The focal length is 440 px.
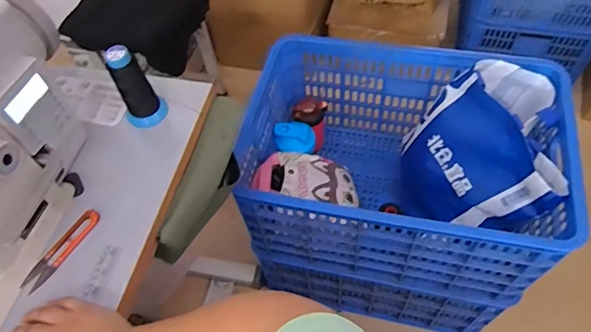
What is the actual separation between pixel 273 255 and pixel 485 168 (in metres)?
0.475

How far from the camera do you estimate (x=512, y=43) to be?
1.418 metres

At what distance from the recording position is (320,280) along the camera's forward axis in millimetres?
1068

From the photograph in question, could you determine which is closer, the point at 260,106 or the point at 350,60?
the point at 260,106

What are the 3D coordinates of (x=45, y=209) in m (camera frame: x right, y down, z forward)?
(-0.329, 0.058, 0.579)

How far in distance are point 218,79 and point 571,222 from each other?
117.4 centimetres

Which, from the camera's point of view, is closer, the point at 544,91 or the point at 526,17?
the point at 544,91

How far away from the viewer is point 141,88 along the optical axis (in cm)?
61.2

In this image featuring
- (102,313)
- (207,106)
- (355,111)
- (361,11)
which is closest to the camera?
(102,313)

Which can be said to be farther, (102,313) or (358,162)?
(358,162)

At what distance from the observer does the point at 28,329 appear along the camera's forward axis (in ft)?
1.570

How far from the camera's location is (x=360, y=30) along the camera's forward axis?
4.971ft

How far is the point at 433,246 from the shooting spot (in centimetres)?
78.8

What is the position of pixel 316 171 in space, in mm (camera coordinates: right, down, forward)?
(45, 12, 939)

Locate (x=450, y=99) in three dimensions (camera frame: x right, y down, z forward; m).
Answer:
(0.304, -0.130, 0.862)

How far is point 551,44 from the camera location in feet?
4.538

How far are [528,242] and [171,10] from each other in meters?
0.998

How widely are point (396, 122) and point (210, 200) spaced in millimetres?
617

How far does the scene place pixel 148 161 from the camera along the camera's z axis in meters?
0.710

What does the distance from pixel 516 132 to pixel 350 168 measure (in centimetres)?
42.4

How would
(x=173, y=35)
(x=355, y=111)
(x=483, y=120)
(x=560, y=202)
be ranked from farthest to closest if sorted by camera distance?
1. (x=173, y=35)
2. (x=355, y=111)
3. (x=483, y=120)
4. (x=560, y=202)

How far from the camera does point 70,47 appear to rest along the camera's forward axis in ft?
5.679

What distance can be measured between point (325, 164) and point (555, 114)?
46.0 centimetres
